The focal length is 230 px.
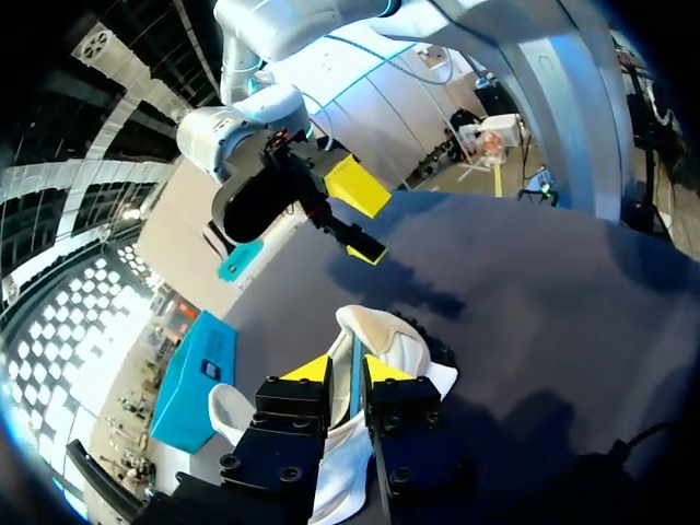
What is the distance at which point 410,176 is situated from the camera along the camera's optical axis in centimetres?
232.9

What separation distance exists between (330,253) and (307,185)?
373 millimetres

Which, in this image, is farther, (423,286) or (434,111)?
(434,111)

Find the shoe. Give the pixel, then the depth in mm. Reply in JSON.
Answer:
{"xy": [377, 345], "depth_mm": 152}

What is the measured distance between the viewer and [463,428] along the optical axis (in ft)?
0.488

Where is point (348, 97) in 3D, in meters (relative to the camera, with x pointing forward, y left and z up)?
(1.789, 0.000, 1.636)

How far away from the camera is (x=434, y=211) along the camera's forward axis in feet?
1.272

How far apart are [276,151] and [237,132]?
119 mm

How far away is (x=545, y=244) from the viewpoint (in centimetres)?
19.3

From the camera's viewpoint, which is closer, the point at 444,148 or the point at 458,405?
the point at 458,405

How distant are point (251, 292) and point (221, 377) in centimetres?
46.0

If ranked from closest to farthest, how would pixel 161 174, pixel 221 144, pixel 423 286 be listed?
pixel 221 144
pixel 423 286
pixel 161 174

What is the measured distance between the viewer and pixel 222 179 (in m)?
0.232

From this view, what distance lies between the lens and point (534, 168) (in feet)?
3.883

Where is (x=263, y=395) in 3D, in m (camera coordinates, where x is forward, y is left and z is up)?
(0.075, 0.033, -0.049)

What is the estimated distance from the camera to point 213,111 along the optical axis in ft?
0.765

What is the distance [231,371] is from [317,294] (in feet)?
1.087

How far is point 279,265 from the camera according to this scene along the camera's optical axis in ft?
2.736
